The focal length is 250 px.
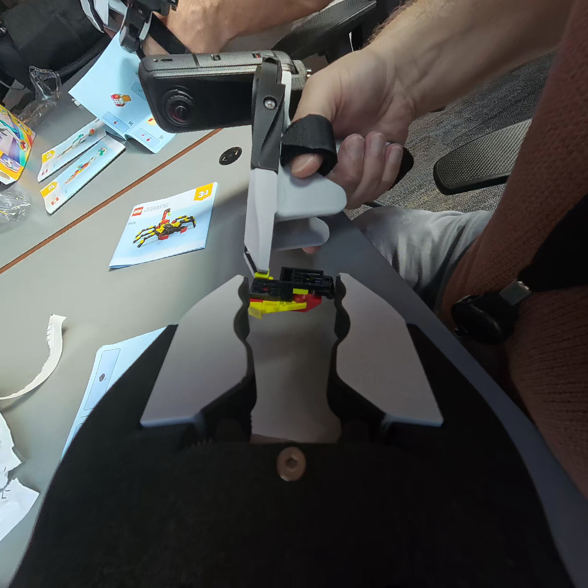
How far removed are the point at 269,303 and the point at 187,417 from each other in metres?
0.081

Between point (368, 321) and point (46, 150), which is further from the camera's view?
point (46, 150)

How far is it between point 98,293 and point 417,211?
0.426 meters

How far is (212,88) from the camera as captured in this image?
179 millimetres

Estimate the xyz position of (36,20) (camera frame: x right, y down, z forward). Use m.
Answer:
(-0.784, -0.835, 0.752)

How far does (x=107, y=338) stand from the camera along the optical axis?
0.256 m

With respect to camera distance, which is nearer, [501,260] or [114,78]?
[501,260]

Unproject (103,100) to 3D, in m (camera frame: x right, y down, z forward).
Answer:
(-0.326, -0.330, 0.422)

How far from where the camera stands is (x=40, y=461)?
215mm

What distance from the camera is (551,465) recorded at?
0.120 metres

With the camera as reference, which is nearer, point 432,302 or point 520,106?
point 432,302

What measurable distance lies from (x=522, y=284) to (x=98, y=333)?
0.354 metres

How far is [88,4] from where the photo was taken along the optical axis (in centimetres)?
36.4

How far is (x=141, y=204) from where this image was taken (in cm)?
34.4

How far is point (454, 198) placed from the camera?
1.012 metres

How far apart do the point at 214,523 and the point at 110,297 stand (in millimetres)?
314

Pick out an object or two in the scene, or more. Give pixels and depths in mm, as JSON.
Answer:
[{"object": "small lego assembly", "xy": [288, 291], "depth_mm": 132}, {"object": "grey table", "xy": [79, 286], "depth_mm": 312}]

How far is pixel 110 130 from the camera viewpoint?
1.631ft
